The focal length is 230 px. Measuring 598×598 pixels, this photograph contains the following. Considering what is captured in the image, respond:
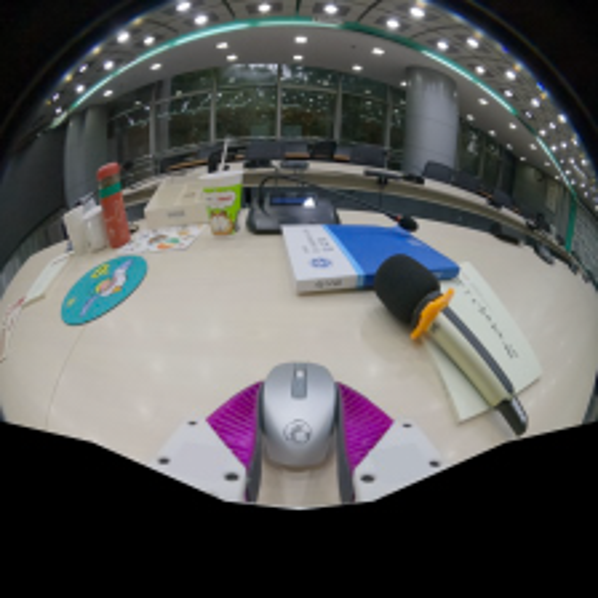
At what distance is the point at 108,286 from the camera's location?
313mm

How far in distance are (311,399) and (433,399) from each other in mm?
145

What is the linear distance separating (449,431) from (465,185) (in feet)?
13.913

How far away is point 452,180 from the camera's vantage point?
2772 mm

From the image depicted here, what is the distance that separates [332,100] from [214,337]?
5.629 m

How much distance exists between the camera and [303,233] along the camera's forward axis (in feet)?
1.404

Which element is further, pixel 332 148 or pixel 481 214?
pixel 332 148

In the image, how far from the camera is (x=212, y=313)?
0.280 meters

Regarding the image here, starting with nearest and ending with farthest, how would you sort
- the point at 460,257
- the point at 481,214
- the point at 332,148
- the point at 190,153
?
the point at 460,257 → the point at 481,214 → the point at 332,148 → the point at 190,153

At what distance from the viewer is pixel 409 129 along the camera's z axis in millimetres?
2870

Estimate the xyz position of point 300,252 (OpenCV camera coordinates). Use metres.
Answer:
(0.001, -0.072, 0.361)

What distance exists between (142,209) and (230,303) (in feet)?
7.132

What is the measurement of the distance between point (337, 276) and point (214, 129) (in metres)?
5.199

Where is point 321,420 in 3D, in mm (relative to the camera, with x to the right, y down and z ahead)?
(13, 73, 126)

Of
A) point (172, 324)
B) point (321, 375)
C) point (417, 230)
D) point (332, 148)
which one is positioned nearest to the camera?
point (321, 375)

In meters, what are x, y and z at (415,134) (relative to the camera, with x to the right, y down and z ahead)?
(1.942, -2.743, 2.806)

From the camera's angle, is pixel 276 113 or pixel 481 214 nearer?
pixel 481 214

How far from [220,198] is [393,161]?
5.526 m

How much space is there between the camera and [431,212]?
72.25 inches

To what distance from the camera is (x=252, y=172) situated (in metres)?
1.396

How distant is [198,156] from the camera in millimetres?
3713

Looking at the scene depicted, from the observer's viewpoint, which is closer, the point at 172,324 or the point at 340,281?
the point at 172,324

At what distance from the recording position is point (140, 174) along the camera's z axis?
11.960ft
